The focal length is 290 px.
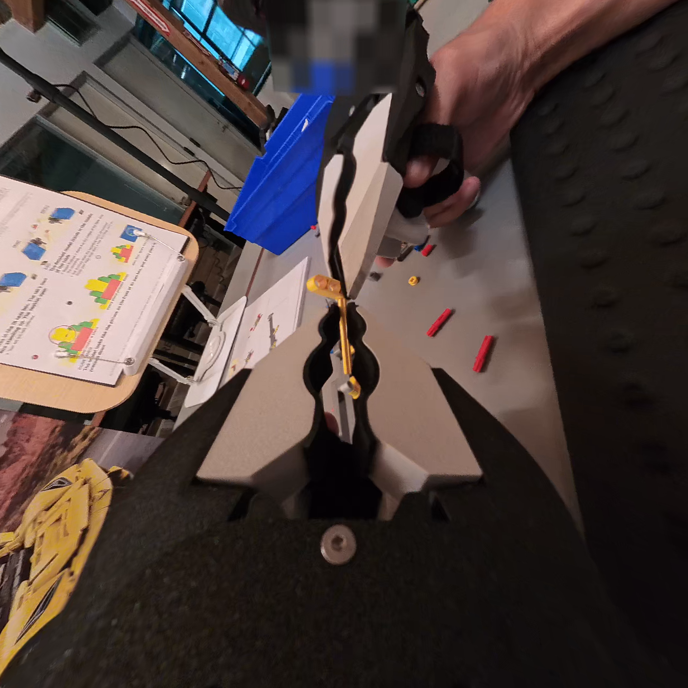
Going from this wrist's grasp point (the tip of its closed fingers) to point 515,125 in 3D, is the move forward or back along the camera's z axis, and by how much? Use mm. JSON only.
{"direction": "forward", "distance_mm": 59}

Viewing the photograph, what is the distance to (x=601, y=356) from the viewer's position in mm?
119

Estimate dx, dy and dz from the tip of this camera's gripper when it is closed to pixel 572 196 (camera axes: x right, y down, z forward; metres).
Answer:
(0.122, -0.064, 0.001)

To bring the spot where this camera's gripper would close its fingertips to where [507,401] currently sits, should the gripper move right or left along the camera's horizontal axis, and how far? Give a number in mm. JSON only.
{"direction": "right", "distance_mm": 88}

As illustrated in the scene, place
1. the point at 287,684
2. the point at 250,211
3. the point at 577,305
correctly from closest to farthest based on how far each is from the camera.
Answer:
the point at 287,684
the point at 577,305
the point at 250,211

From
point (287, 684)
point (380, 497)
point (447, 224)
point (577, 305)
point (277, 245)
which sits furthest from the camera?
point (277, 245)

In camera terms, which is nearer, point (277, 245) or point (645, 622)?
point (645, 622)

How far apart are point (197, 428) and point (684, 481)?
147mm

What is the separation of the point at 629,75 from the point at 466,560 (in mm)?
252

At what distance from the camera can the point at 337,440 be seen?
225 millimetres

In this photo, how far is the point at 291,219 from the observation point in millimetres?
467

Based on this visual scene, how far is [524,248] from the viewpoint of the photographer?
0.18 metres

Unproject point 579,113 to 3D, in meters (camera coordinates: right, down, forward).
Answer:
(0.140, -0.137, 0.171)

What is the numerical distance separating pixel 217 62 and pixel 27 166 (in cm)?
239.7

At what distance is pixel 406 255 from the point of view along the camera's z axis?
10.62 inches

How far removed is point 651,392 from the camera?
0.10 meters

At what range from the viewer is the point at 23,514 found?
1.032 ft

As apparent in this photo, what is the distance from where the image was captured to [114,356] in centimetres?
41.7

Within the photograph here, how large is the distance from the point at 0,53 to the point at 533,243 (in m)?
0.95

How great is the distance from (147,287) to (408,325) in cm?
44.5

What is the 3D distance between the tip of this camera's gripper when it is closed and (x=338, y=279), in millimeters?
20

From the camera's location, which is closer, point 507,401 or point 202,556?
point 202,556

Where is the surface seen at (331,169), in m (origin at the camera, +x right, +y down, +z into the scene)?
(-0.008, -0.112, 0.185)

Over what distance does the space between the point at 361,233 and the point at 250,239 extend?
0.43m

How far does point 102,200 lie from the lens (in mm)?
496

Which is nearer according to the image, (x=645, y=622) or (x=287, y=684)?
(x=287, y=684)

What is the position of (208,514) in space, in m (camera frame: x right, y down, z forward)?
(-0.027, 0.034, 0.058)
